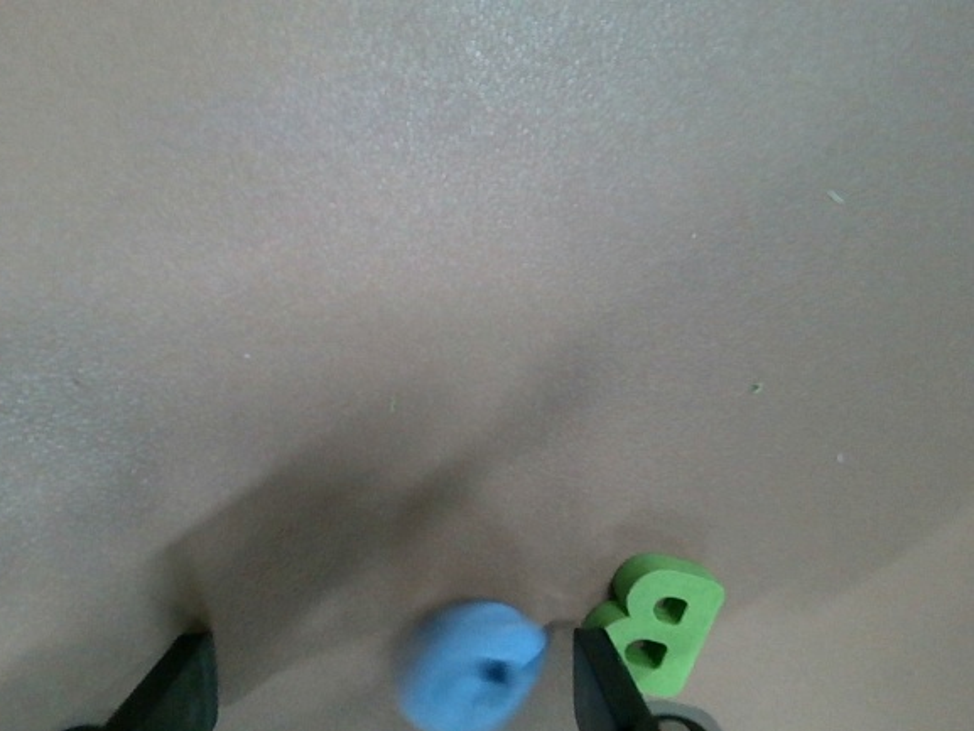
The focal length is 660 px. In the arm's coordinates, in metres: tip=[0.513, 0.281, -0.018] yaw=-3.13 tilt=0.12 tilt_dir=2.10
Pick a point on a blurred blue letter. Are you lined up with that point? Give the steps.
Blurred blue letter: at (473, 671)
Where the gripper would land: (394, 645)
Offset right in the image ≈ 0.017 m
Offset up in the image ≈ 0.005 m (measured parallel to the ground, though from here the point appears below the landing spot)
Image right, in the arm's axes = (cos(yaw), sin(yaw)) = (cos(-3.13), sin(-3.13)) = (-1.000, -0.012)
Image up, in the arm's axes = (-sin(yaw), cos(yaw)) = (0.012, -1.000)
Move = offset right × image right + offset up × image up = 0.017 × (-1.000, -0.012) + 0.005 × (0.012, -1.000) = (-0.017, -0.005) m
New position = tip + move = (0.513, 0.281) + (-0.017, -0.005) = (0.496, 0.276) m
Distance to move = √((-0.017)² + (-0.005)²) = 0.018 m
Lined up (within 0.02 m)? 0.018 < 0.02, so yes
